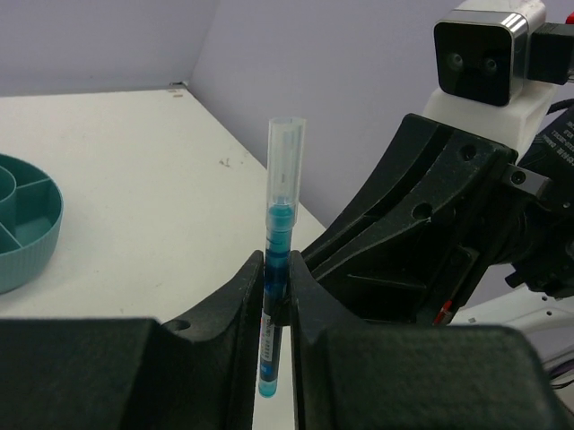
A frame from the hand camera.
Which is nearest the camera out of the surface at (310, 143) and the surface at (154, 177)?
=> the surface at (154, 177)
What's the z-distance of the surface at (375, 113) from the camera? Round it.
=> about 71 cm
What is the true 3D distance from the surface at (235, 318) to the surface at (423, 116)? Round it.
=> about 16 cm
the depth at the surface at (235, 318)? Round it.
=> about 8 cm
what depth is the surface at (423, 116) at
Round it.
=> about 19 cm
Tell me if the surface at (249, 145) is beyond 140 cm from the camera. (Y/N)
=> N
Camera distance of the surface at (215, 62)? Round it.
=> about 88 cm
